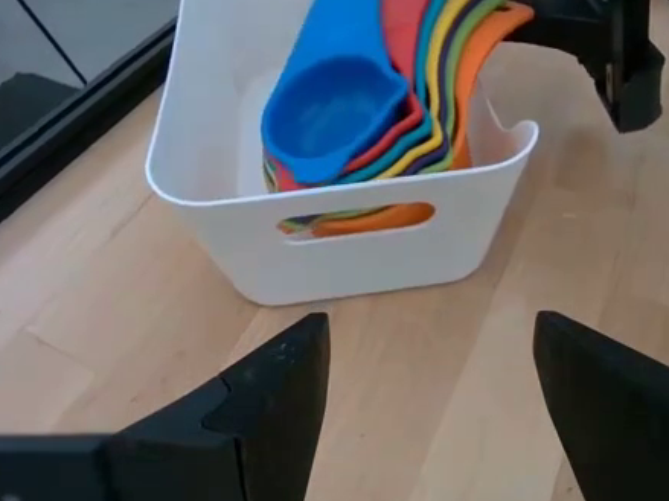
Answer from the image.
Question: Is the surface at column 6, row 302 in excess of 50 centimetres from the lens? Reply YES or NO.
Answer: NO

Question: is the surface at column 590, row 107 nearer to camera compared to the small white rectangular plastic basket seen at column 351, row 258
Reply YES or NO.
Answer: NO

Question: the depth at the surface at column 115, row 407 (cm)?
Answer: 21.0 centimetres

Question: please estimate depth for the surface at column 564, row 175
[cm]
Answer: 25.4 centimetres

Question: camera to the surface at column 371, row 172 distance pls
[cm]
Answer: 18.7 centimetres

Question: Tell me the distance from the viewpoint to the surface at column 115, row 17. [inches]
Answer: 83.0 inches

